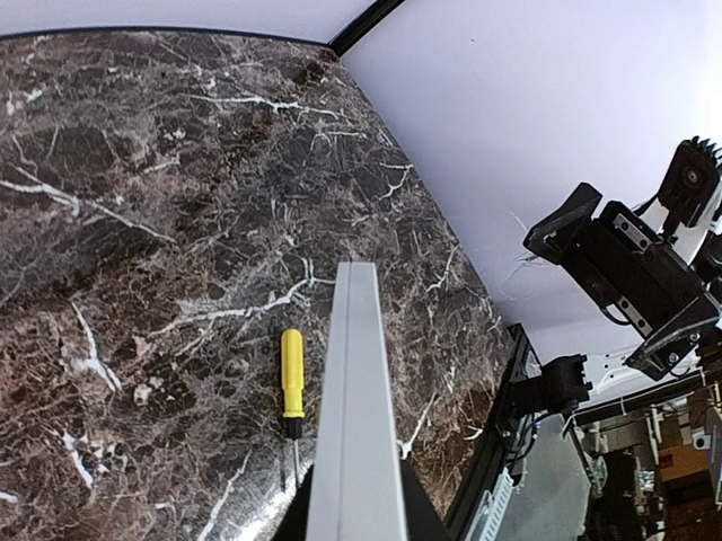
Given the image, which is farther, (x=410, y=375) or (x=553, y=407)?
(x=553, y=407)

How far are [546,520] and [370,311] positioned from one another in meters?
0.75

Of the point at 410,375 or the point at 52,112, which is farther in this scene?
the point at 410,375

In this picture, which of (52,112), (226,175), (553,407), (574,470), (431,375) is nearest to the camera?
(52,112)

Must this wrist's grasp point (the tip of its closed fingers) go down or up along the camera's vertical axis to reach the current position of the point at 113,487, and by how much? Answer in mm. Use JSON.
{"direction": "down", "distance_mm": 91}

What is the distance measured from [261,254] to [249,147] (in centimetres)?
13.7

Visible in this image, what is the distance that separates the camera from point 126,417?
0.23m

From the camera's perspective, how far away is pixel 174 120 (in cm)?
35.6

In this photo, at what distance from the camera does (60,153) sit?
25.3 centimetres

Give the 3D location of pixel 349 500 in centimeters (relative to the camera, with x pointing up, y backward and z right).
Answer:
(-3.6, -5.4, 0.0)

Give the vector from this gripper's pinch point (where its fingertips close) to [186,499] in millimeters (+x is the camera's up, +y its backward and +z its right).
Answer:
(-111, -137, -122)

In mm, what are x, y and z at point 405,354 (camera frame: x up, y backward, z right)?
(-102, -471, 67)

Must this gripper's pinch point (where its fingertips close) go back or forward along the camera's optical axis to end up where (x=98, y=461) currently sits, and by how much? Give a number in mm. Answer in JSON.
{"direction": "forward", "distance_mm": 107}

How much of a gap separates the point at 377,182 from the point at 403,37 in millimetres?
365

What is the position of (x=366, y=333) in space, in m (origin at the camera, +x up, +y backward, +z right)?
(-0.016, -0.103, 0.004)

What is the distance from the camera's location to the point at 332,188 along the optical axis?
1.645ft

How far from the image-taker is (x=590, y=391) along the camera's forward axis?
19.60 inches

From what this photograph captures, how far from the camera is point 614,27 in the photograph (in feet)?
1.58

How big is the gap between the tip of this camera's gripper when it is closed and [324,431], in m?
0.03

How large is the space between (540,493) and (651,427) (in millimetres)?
4067

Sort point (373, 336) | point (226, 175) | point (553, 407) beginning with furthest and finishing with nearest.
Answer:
point (553, 407)
point (226, 175)
point (373, 336)

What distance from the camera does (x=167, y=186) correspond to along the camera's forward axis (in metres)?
0.32

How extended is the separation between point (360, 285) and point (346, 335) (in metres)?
0.03

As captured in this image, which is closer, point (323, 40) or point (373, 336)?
point (373, 336)

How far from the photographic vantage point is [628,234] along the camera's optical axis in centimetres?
23.1

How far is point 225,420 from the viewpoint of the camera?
0.920 ft

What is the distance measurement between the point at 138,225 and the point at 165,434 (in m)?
0.17
